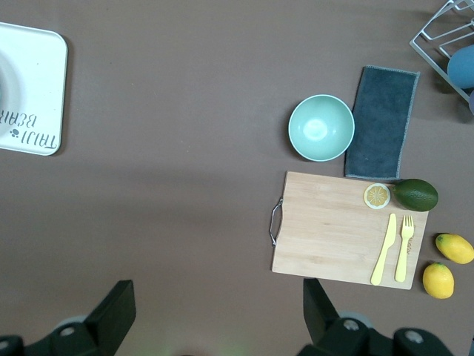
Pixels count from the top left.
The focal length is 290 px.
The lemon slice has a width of 5.7 centimetres.
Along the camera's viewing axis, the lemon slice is 62.8 centimetres out.
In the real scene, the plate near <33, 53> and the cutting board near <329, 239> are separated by 76.5 centimetres, point to point.
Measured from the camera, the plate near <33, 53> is 61.2 centimetres away.
